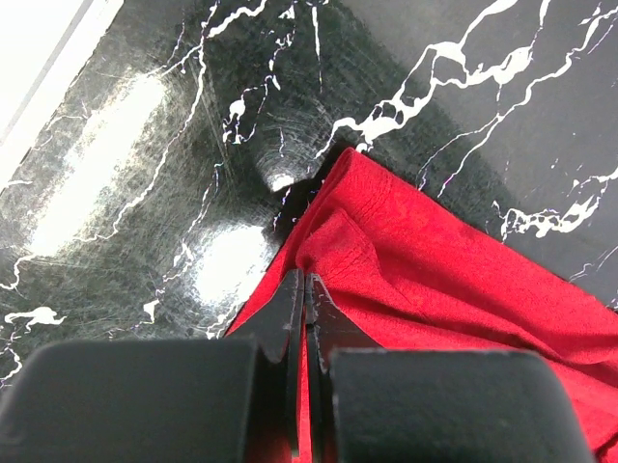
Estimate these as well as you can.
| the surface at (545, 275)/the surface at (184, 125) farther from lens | surface at (545, 275) |
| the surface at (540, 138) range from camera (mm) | 198 |
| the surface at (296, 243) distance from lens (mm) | 180 |
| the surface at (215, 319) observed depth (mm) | 195 |
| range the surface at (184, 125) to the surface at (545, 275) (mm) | 225 |
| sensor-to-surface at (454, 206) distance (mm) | 202 |
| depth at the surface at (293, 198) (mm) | 179 |
